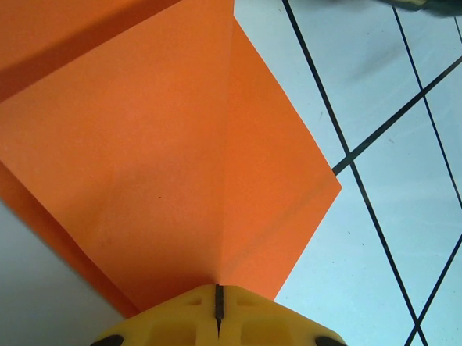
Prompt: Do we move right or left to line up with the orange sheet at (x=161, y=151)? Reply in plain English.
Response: I'd say left.

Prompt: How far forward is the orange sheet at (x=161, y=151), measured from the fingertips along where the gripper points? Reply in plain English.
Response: About 1.6 centimetres, forward only.

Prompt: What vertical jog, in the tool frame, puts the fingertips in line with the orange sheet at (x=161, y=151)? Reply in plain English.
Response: Just 4.2 centimetres up.

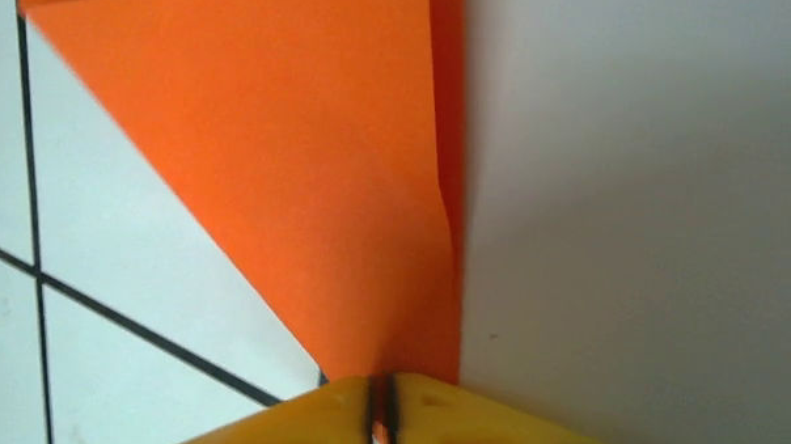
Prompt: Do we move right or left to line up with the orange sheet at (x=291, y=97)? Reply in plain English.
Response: I'd say left.

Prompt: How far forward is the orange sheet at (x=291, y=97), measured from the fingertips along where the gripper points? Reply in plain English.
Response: About 1.9 centimetres, forward only.

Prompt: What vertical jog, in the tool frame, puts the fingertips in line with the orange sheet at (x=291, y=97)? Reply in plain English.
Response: Just 5.0 centimetres up.

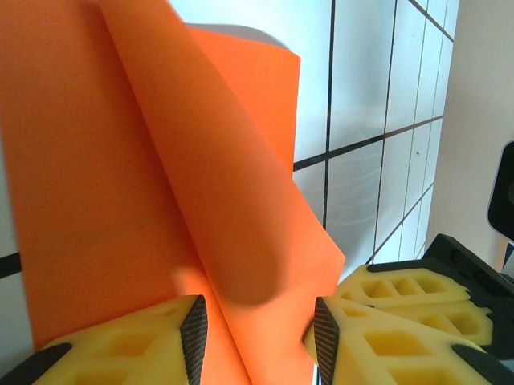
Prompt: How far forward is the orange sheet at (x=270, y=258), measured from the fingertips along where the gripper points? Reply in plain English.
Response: About 0.9 centimetres, forward only.

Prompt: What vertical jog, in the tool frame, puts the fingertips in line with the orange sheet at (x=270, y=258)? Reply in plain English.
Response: Just 1.2 centimetres up.

